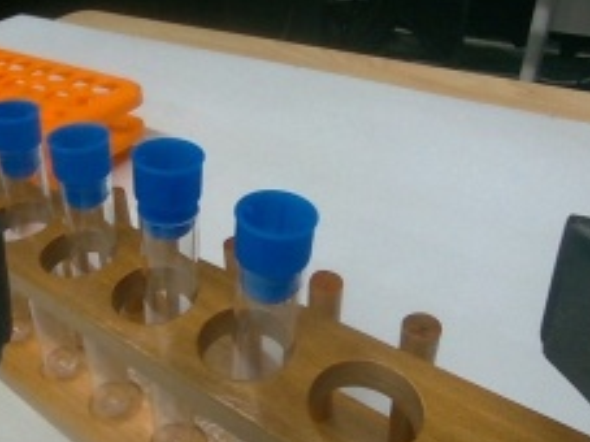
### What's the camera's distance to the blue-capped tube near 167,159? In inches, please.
5.1

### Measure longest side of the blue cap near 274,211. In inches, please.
0.9

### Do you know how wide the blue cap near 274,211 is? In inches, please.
0.6

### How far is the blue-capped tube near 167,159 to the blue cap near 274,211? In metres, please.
0.028

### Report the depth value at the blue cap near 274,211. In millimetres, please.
118

